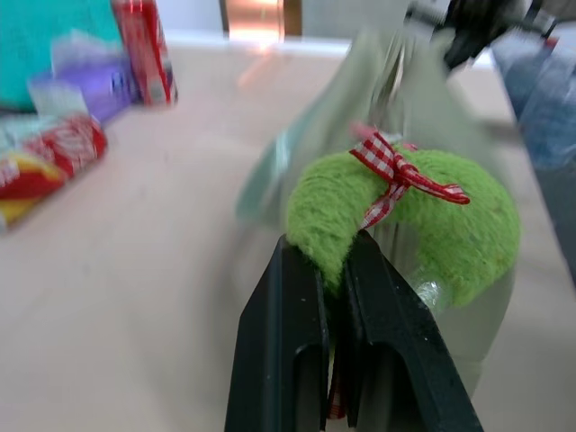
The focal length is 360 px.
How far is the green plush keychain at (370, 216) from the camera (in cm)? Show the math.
Physical size ≈ 6.0 cm
Endpoints: (292, 192), (514, 262)
Size in pixels = sqrt((514 - 292)^2 + (262 - 192)^2) = 233 px
Depth = focal length * physical size / size in pixels = 360 * 6.0 / 233 = 9.3 cm
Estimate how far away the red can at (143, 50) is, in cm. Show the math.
Physical size ≈ 4.7 cm
Endpoints: (129, 56), (164, 44)
Size in pixels = sqrt((164 - 129)^2 + (56 - 44)^2) = 37 px
Depth = focal length * physical size / size in pixels = 360 * 4.7 / 37 = 45.7 cm
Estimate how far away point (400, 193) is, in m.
0.088
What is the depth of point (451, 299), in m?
0.096
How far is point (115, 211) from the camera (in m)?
0.337
